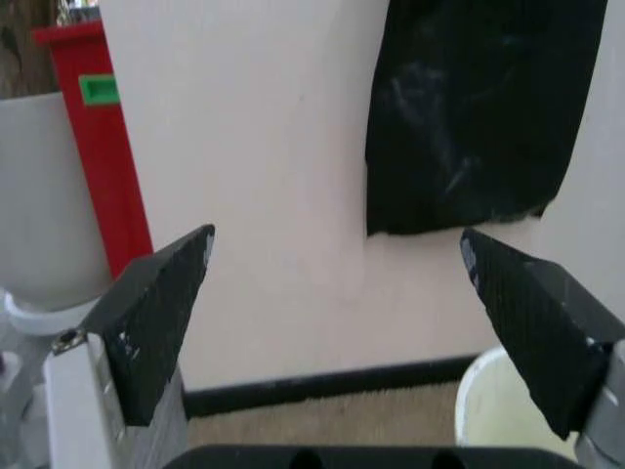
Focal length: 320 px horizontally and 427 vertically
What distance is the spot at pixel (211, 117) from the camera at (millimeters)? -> about 495mm
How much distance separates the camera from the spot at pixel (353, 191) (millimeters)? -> about 556mm
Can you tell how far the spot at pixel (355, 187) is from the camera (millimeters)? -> about 554mm
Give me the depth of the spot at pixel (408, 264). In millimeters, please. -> about 615mm
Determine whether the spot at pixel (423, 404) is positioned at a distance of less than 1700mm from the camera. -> yes
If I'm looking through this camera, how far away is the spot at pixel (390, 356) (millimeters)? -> about 693mm
